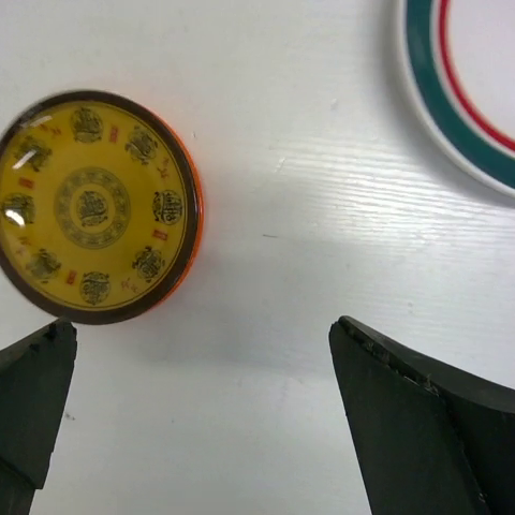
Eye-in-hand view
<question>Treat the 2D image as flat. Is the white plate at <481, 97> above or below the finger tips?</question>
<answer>In the 2D image, the white plate at <481, 97> is above the finger tips.</answer>
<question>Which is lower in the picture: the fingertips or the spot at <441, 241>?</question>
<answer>The fingertips are lower in the picture.</answer>
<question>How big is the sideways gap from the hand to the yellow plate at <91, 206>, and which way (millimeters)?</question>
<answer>73mm to the left, roughly.</answer>
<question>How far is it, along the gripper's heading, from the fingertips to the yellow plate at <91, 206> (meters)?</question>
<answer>0.132m in the pointing direction.</answer>
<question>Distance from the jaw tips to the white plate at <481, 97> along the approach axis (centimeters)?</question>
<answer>13.2cm in the pointing direction.</answer>
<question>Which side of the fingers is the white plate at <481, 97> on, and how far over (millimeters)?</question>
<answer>Looks like 153mm to the right.</answer>
